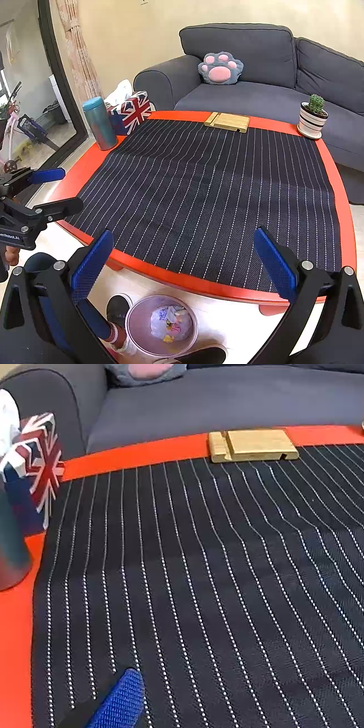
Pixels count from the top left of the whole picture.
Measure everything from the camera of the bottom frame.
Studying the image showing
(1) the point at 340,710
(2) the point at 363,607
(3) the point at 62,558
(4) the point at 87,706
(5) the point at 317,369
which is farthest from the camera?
(5) the point at 317,369

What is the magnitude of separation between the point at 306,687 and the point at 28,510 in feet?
1.143

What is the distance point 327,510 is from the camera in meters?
0.383

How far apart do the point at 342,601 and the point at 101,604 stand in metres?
0.220

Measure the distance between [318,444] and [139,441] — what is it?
368 mm

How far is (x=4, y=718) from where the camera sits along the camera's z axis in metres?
0.237

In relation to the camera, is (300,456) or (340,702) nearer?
(340,702)

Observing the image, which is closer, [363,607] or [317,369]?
[363,607]

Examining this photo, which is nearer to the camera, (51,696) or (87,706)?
(87,706)

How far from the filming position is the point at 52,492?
1.461ft

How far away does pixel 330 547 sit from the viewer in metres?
0.331

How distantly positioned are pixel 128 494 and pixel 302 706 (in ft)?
1.073

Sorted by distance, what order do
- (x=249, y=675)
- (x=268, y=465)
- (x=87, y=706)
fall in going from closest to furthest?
(x=87, y=706)
(x=249, y=675)
(x=268, y=465)

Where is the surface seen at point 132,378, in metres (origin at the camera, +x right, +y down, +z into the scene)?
(-0.178, -0.494, 0.944)

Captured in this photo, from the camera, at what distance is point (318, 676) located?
233 mm

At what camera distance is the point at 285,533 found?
0.344 meters

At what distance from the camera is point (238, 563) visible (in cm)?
32.7

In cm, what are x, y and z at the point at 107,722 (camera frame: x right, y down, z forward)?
(-2.4, 4.9, 8.9)

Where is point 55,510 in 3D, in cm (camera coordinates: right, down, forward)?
(-17.1, -4.8, 43.7)

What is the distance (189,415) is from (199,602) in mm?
545

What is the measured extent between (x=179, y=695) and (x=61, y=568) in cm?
18.9

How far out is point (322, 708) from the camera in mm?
213

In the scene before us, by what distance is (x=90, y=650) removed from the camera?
277 mm
